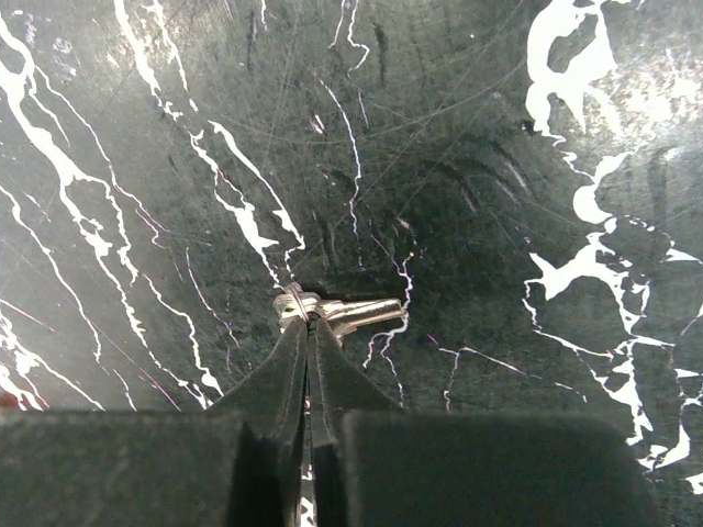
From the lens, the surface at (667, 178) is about 108 mm away.
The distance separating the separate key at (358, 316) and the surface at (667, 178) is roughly 86 mm.
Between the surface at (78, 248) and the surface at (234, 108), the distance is 92 mm.
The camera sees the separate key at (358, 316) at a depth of 150 mm.
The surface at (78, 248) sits 171 mm from the camera.
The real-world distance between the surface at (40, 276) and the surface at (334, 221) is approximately 134 mm.
